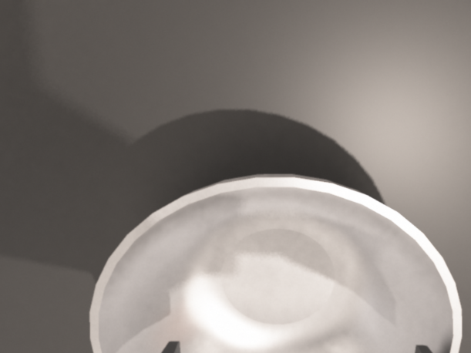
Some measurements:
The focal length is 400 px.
> Which is the closer one to the gripper tips, pixel (328, 60) or the bowl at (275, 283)?
[A] the bowl
[B] pixel (328, 60)
A
> How far does pixel (146, 29) sit to either side of the jaws?
[A] 6 cm right
[B] 6 cm left
B
> Measure how far pixel (68, 148) is from the gripper's fingertips.
[A] 8 cm
[B] 13 cm
B
> How far is pixel (146, 29) beyond where the jaws currently end, along the gripper axis?
[A] 1 cm
[B] 3 cm
[C] 5 cm
[D] 2 cm
B
